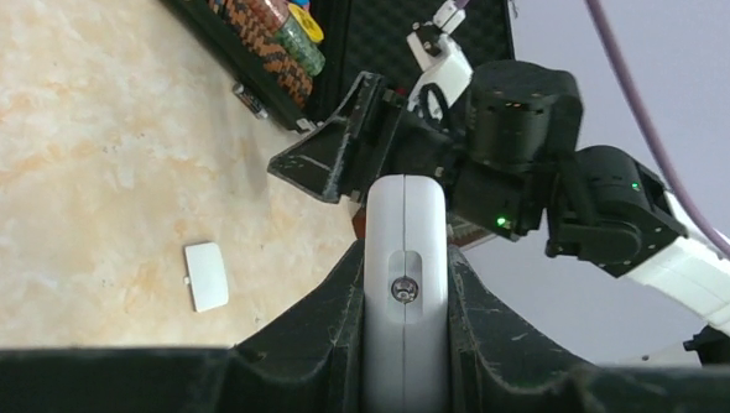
Query: How far away from the viewer does point (212, 286) sit? [centimeters] Number only.
Result: 41.5
Query: How far away from the viewer does point (530, 99) sit? [centimeters] Number only.
Result: 30.7
Query: How far away from the viewer does point (699, 55) sit? [centimeters] Number only.
Result: 74.8
Query: How far away from the viewer does point (0, 97) sit? [centimeters] Number only.
Result: 30.4
Query: How far away from the viewer does point (313, 328) sit? [centimeters] Number only.
Result: 9.0
Query: How far away from the viewer does point (306, 271) sit? [centimeters] Number only.
Result: 54.5
